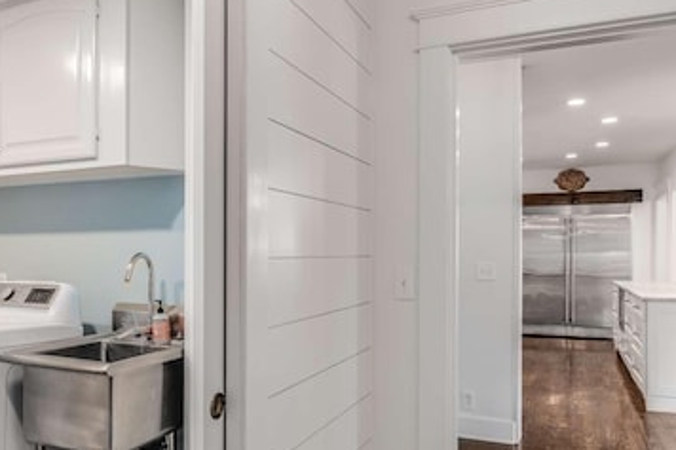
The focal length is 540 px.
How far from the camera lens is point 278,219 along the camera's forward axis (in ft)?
4.65

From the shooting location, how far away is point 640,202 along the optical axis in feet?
26.9

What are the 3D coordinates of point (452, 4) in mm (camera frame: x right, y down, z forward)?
(411, -795, 2053)

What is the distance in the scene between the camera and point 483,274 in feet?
12.6

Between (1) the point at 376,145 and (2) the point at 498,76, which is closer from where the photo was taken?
(1) the point at 376,145

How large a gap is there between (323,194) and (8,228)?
2.02m

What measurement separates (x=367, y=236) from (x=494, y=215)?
200cm

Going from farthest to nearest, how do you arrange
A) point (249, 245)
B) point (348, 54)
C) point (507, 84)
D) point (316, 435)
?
1. point (507, 84)
2. point (348, 54)
3. point (316, 435)
4. point (249, 245)

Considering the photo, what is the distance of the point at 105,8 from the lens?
86.4 inches

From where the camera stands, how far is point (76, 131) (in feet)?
7.25

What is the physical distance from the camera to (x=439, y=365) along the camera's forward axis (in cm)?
199

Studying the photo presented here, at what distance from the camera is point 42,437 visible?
6.19 ft

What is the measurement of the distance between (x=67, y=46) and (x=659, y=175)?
8.04 meters

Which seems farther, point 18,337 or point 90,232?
point 90,232

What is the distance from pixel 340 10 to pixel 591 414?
3.85 metres

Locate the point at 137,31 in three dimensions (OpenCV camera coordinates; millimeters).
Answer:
(-810, -773, 2198)

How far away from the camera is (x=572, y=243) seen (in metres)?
8.54

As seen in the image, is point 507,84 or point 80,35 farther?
point 507,84

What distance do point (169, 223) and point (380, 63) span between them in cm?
113

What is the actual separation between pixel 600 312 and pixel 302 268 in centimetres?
800

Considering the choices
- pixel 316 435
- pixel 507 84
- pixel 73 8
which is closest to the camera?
pixel 316 435

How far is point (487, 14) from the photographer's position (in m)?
2.02

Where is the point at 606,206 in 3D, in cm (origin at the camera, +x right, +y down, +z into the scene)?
(399, -26, 835)
